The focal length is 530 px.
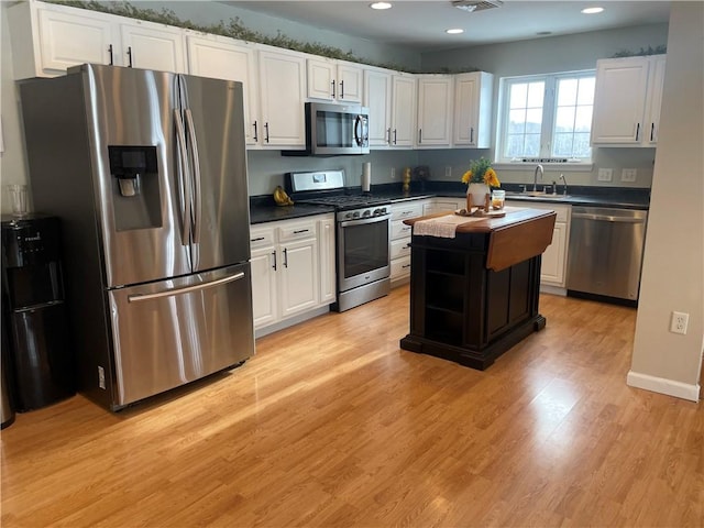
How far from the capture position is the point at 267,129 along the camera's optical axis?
4.04 m

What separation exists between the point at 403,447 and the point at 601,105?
380cm

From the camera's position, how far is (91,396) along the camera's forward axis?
2.96 metres

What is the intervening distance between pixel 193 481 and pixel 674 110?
9.72 feet

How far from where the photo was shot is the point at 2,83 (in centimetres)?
287

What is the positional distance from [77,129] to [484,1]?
9.64 ft

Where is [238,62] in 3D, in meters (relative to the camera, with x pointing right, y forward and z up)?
(-0.81, 3.76, 1.44)

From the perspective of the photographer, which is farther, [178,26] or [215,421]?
[178,26]

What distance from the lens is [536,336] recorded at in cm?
396

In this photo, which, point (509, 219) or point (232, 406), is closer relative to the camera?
point (232, 406)

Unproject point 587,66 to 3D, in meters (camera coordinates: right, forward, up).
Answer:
(2.30, 5.14, 1.93)

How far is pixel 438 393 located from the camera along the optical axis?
3.05 metres

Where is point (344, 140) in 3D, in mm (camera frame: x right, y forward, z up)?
(-64, 4715, 1108)

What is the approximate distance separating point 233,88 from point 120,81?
69 centimetres

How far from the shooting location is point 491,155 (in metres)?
5.90

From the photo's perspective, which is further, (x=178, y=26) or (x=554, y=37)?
(x=554, y=37)

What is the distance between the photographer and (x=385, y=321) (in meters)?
4.32

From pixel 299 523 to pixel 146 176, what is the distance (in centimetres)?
184

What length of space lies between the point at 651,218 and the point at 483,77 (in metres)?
3.15

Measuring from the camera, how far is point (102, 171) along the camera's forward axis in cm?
255

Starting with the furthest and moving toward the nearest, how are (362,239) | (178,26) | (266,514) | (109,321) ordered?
(362,239) > (178,26) > (109,321) > (266,514)

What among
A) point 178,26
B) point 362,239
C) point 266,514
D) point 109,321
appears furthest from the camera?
point 362,239

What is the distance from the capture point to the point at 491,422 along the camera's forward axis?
272 cm
